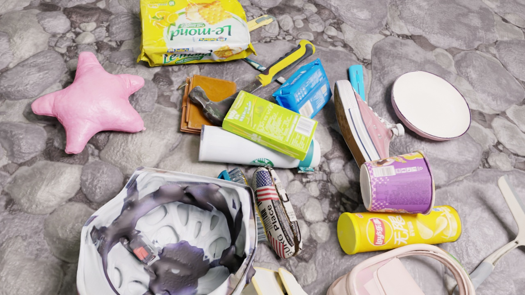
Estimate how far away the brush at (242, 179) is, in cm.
63.7
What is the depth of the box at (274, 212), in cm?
64.8
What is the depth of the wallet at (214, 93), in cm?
74.4
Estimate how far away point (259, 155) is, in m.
0.66
